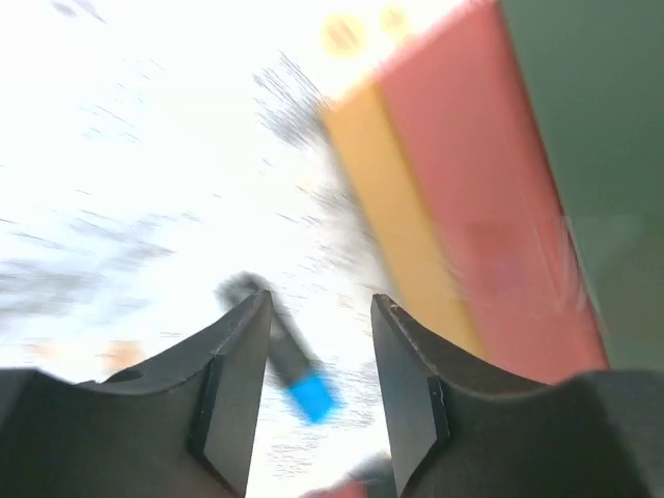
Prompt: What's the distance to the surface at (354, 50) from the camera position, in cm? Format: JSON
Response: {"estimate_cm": 26.7}

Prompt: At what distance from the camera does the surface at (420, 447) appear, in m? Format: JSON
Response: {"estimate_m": 0.078}

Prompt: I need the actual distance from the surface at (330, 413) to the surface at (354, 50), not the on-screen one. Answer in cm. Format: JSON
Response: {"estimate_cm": 24.5}

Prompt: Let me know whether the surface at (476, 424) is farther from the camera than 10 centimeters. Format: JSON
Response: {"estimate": false}

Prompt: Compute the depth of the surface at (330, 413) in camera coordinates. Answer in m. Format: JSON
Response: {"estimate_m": 0.279}

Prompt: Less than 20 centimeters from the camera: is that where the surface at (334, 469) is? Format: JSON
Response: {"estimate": false}

